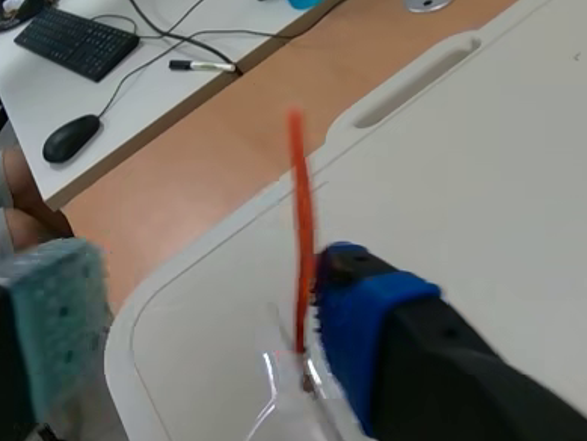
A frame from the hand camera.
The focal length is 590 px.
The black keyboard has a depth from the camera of 107.7 cm.
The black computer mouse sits 90.6 cm from the camera.
